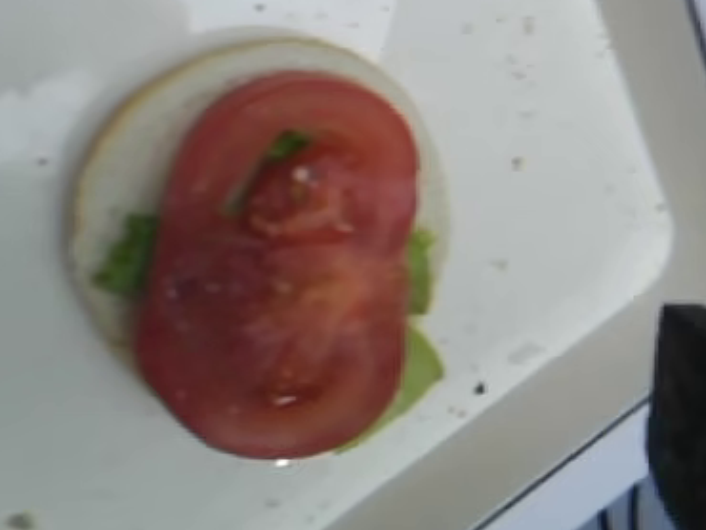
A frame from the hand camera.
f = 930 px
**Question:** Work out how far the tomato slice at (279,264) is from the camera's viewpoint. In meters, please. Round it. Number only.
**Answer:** 0.20

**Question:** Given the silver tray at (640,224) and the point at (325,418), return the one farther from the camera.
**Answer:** silver tray at (640,224)

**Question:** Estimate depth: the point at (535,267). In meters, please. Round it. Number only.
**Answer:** 0.28

